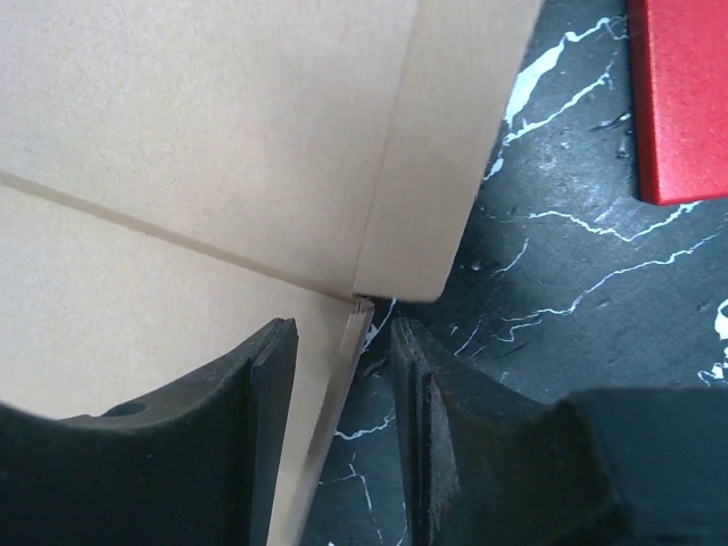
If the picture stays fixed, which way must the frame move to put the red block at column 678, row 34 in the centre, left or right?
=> right
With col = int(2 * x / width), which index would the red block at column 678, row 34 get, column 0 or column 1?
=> column 1
